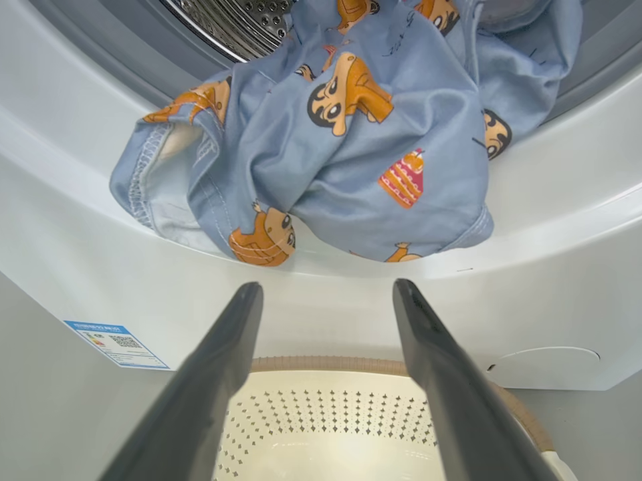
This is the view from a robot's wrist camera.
the blue sticker at (116, 343) camera range: 36 cm.
the round filter cap at (545, 367) depth: 32 cm.
depth offset pixel (569, 181) relative to pixel (634, 29): 5 cm.
pixel (590, 92)/pixel (78, 167) closer to camera: Pixel (590, 92).
how much farther pixel (567, 313) is than pixel (525, 234): 4 cm.
d(the blue sticker at (116, 343), the round filter cap at (545, 367)): 45 cm.
pixel (49, 364) z-depth: 46 cm.
